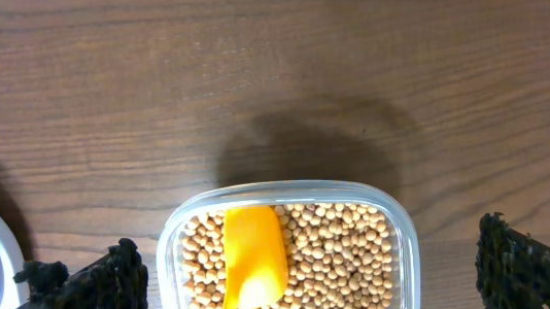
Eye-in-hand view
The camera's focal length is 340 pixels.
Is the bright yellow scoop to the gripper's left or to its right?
left
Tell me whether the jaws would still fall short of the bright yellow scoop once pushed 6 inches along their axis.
no
